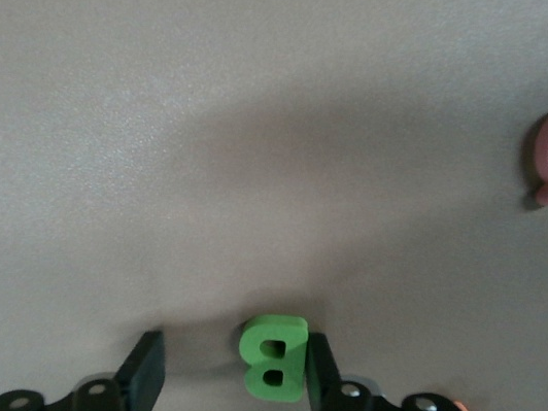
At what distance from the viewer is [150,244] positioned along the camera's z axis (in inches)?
5.79

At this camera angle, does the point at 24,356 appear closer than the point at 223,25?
No

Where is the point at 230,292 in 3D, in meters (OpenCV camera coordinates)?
(-0.017, 0.033, 0.150)

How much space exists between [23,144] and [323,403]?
0.13 m

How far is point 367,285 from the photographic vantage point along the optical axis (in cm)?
14.9

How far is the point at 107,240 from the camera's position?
147 mm

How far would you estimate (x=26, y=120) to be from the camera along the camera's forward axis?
140mm

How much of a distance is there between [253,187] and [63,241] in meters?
0.07

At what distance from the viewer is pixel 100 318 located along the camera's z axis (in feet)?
0.50

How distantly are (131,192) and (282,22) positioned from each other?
79mm

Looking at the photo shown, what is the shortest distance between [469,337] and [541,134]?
0.08 m

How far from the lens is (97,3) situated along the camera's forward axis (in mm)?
133

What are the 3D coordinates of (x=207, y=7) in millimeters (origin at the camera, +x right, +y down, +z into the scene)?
(-22, -66, 133)

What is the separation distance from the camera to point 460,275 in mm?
148

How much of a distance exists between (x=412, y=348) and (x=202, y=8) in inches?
5.68

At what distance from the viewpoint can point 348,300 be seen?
0.15m

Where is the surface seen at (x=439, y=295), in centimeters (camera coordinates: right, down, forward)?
(6.1, 3.3, 14.9)

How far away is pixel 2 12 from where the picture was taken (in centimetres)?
13.4
